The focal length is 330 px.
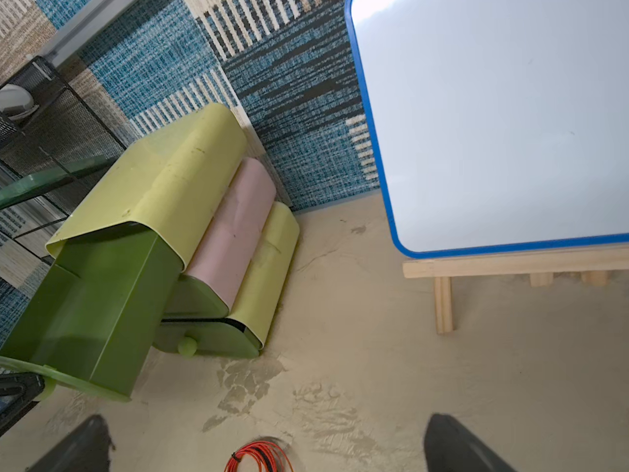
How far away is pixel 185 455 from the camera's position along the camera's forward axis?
1.174 feet

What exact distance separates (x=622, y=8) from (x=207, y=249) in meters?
0.344

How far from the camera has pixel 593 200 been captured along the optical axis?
250 millimetres

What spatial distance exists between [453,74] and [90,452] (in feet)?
0.923

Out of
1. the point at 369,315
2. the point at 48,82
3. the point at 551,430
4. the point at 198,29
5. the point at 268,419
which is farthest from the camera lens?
the point at 48,82

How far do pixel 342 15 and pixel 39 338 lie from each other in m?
0.516

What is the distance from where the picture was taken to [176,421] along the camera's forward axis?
395 mm

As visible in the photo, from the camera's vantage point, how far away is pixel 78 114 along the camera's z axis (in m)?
0.564

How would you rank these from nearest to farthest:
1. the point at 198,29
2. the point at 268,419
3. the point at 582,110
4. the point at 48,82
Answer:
the point at 582,110, the point at 268,419, the point at 198,29, the point at 48,82

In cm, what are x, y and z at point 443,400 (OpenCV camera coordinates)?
(11.0, 13.5, 30.4)

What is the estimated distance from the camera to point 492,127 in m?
0.256

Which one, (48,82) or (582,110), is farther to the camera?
(48,82)

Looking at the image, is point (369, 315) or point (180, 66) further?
point (180, 66)

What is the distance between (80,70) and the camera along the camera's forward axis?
0.515 meters

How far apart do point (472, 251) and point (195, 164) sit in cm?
27.2

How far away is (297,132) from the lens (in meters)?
0.540

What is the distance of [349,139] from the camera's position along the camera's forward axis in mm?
537

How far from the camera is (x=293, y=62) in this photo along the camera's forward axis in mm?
474

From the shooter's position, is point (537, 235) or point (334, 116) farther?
point (334, 116)

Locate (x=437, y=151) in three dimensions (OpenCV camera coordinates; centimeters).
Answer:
(9.2, -6.0, 27.5)

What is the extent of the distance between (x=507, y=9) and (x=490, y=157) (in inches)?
3.37

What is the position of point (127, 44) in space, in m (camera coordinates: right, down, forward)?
(-0.289, -0.275, 0.481)

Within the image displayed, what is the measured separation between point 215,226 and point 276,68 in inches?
9.84
